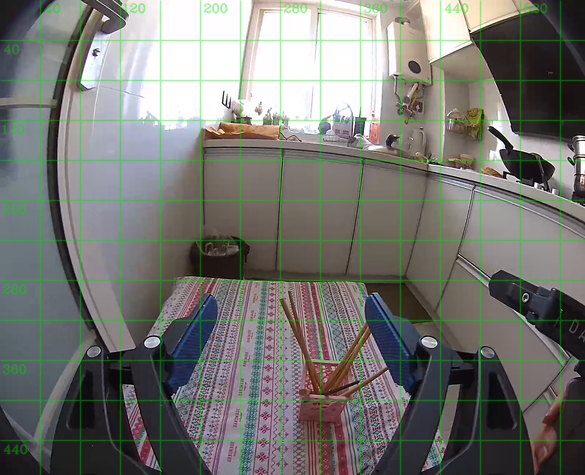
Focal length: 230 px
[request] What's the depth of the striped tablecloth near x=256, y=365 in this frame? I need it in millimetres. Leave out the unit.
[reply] 402
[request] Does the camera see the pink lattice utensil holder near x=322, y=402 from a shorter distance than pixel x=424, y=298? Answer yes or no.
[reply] Yes.
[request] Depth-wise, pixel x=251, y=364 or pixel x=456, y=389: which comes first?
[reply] pixel x=251, y=364
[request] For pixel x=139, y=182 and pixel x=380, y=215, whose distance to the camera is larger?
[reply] pixel x=380, y=215
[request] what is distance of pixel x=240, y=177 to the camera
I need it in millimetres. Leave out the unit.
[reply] 1046
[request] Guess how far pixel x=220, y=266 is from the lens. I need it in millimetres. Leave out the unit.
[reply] 919
